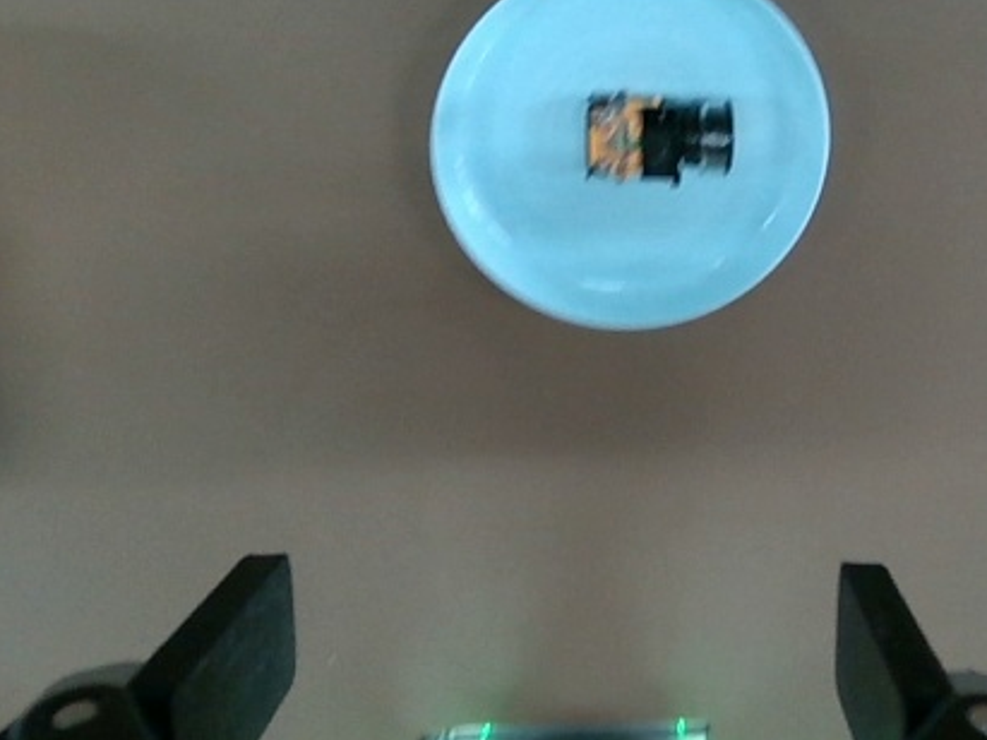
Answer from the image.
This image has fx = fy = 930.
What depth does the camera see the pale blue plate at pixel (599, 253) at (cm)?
Around 47.2 cm.
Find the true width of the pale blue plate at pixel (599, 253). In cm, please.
Something like 18.6 cm.
